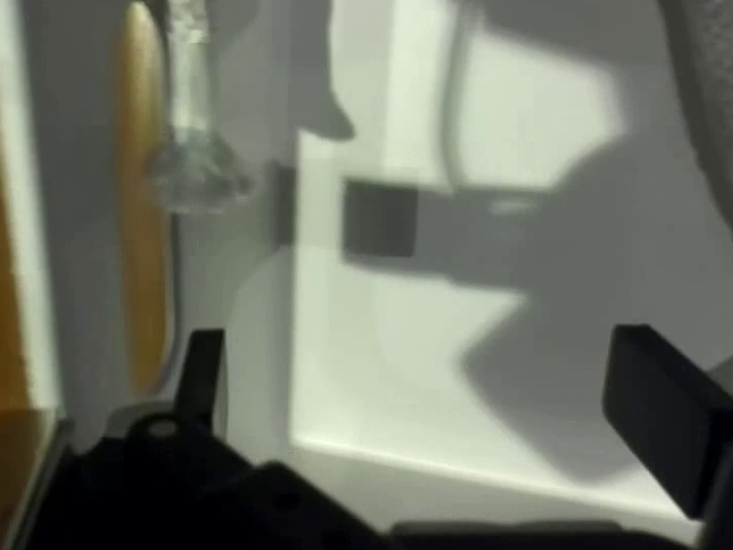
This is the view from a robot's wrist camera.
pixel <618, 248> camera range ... 27 centimeters.
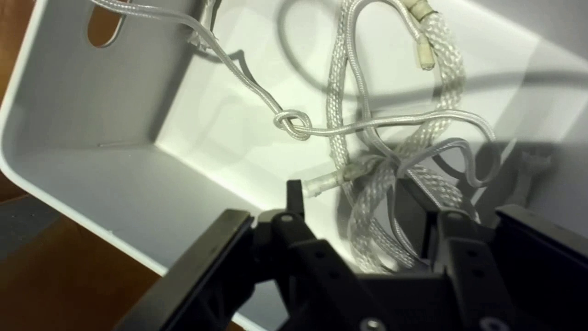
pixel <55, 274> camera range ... 27 centimeters.
